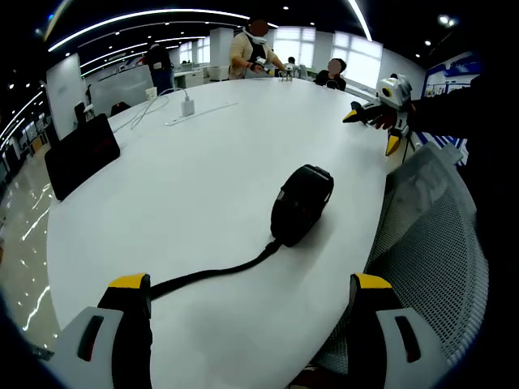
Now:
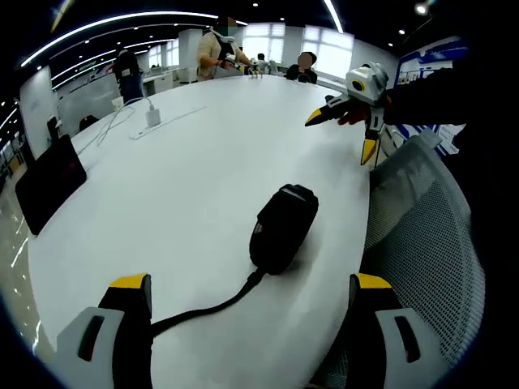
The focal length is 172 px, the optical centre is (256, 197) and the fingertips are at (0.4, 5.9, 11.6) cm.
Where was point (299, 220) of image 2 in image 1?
[316, 191]
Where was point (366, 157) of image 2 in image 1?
[389, 150]
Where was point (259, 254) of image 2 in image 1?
[278, 223]
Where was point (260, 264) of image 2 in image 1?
[279, 233]
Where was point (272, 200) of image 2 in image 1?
[294, 174]
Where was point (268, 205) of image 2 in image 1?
[290, 178]
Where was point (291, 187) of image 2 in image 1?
[311, 166]
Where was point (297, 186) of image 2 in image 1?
[316, 167]
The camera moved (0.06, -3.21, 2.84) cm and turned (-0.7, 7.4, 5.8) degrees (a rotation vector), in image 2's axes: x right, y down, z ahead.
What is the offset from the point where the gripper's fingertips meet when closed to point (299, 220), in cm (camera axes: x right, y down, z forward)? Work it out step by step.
Match in image 1: (316, 191)
Lens distortion: small
With the camera's turn undone = (316, 191) rotated by (0.7, -7.4, -5.8) degrees = (291, 184)
Disparity in y = 184 - 220 = -36 px
Pixels from centre = 184 - 197 = -13 px
Depth = (focal length * move down - pixels from centre * move ahead) / disparity = (172 * (-3.21) - (-13) * 2.84) / (-36) = (-552.12 - (-36.92)) / (-36) = -515.2 / (-36) = 14.3 cm
Right of the camera = (x - centre x) * depth / focal length = (299 - 256) * 14.3 / 172 = 3.6 cm
Down from the camera = (y - centre y) * depth / focal length = (220 - 197) * 14.3 / 172 = 1.9 cm
Offset = (right, down, depth) - fingertips = (3.6, 1.9, 14.3) - (0.4, 5.9, 11.6) = (3.2, -4.0, 2.7) cm
Would the fingertips close on that exact spot? no
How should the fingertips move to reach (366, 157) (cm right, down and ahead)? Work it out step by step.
Match in image 1: (389, 150)
Lens distortion: too large to triangulate
Estimated depth ≈ 24.9 cm
Right of the camera ≈ 19.1 cm
Down from the camera ≈ -6.9 cm
Offset = (right, down, depth) - fingertips = (19.1, -6.9, 24.9) - (0.4, 5.9, 11.6) = (18.7, -12.8, 13.3) cm
Would the fingertips close on that exact spot? no
